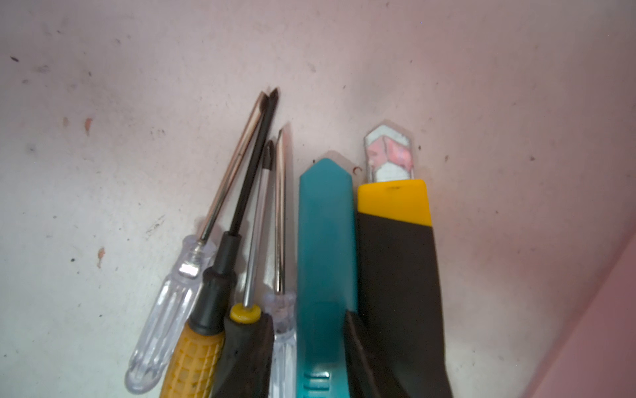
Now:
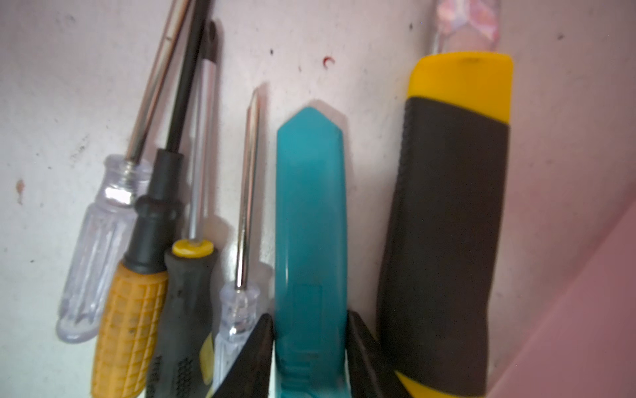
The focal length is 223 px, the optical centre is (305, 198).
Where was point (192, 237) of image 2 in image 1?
[246, 304]
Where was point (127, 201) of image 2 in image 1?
[195, 274]
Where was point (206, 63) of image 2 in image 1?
[265, 171]
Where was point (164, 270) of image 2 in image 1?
[221, 332]
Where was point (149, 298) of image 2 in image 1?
[208, 357]
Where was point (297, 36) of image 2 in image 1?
[334, 151]
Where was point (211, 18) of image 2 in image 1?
[270, 138]
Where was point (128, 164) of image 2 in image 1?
[198, 245]
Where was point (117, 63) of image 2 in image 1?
[194, 164]
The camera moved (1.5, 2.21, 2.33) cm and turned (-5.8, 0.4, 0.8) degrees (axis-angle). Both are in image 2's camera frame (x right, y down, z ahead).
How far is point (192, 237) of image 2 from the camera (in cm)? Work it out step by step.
Same point in image 1: (246, 304)
Lens distortion: small, but non-square pixels can throw off triangulation
Depth by eye ≈ 8.5 cm
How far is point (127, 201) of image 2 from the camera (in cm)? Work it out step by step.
Same point in image 1: (195, 274)
Lens distortion: small
With the camera's turn undone = (195, 274) rotated by (5.8, -0.4, -0.8) degrees = (197, 251)
Shift in x = 197 - 127 = 70 px
Pixels from centre = 197 - 305 = -108 px
Depth = (focal length · move right - pixels from centre · move ahead) / shift = (223 · 1.5 - (-108) · 2.33) / 70 = (334.5 - (-251.64)) / 70 = 586.14 / 70 = 8.4 cm
